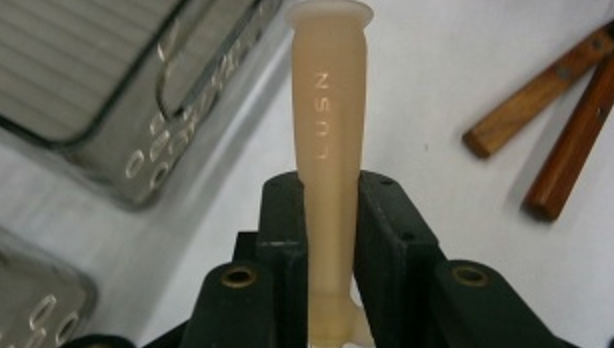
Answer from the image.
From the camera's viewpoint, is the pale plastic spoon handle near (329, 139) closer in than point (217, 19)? yes
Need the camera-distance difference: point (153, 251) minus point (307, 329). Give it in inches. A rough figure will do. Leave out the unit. 4
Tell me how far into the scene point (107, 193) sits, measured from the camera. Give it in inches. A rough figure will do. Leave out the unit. 7
